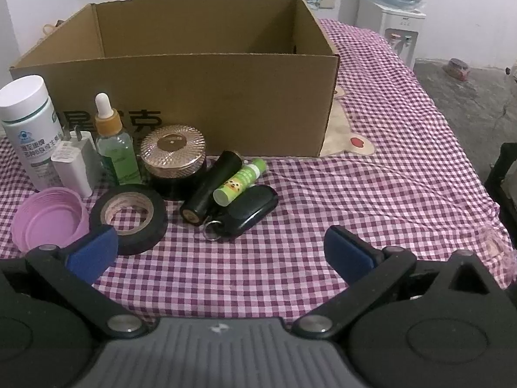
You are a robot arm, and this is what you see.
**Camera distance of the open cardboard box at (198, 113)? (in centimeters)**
31.3 centimeters

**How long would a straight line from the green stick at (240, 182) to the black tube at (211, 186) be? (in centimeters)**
2.6 centimeters

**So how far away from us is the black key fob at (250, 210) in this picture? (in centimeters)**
27.8 centimeters

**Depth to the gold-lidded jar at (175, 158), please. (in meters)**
0.284 meters

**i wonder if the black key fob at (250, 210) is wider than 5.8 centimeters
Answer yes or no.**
no

